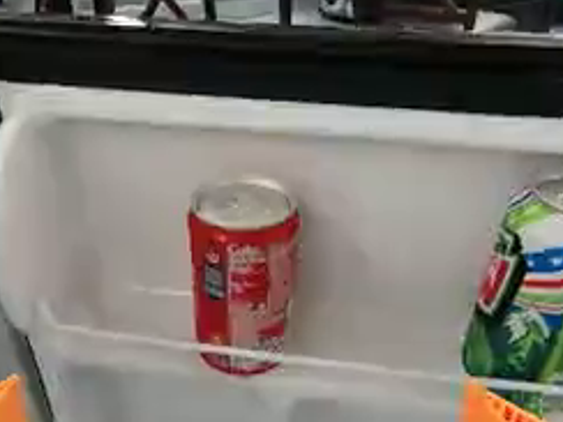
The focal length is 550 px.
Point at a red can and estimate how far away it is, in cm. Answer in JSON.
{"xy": [241, 222], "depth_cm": 26.3}
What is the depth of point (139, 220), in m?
0.34
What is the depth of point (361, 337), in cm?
34.3
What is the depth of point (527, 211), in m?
0.25
